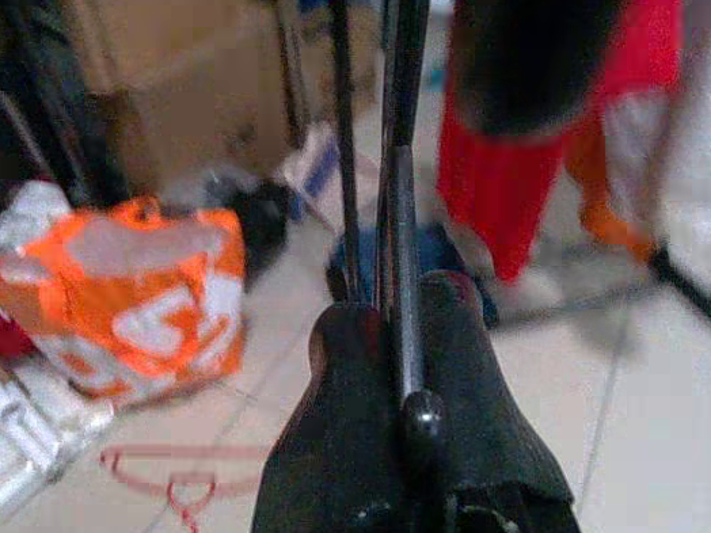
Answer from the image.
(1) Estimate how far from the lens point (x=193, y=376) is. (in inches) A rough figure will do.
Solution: 37 inches.
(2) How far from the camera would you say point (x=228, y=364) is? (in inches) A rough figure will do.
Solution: 38 inches.
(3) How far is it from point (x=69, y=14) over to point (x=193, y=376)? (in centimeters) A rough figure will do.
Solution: 62 centimeters.
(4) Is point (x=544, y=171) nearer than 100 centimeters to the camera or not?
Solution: Yes.
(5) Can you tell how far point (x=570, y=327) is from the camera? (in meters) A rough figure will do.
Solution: 1.08 meters.
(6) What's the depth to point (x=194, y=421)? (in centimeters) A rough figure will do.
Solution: 95 centimeters.
